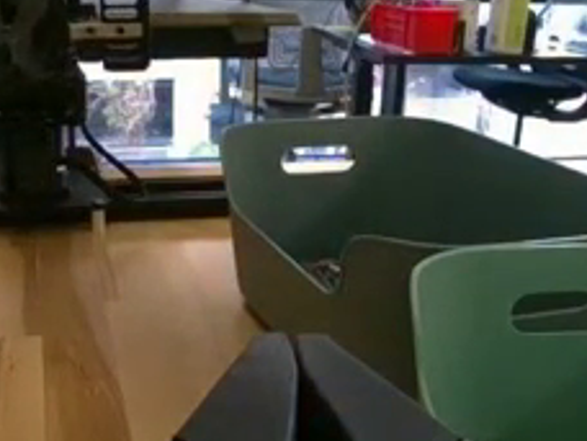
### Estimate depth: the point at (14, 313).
Roughly 56.2 centimetres from the viewpoint.

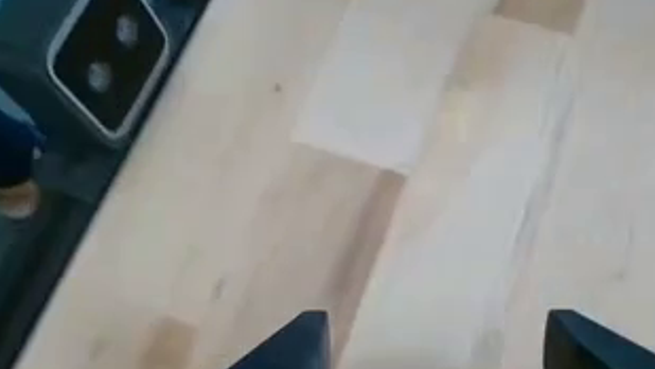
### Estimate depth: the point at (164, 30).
Roughly 24.4 centimetres from the viewpoint.

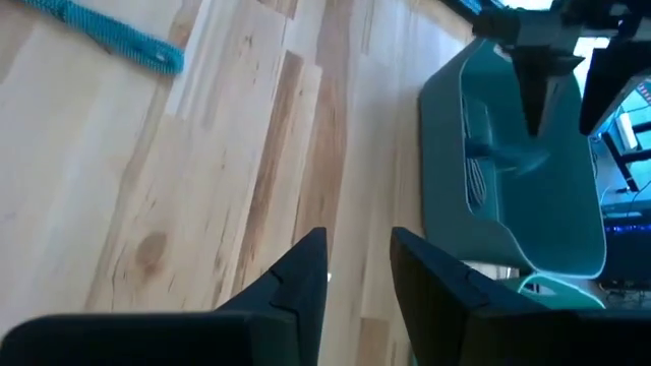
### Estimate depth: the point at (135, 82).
Roughly 26.2 centimetres from the viewpoint.

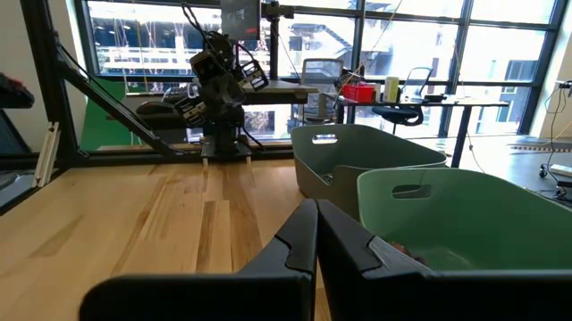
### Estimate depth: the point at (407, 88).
Roughly 329.3 centimetres from the viewpoint.

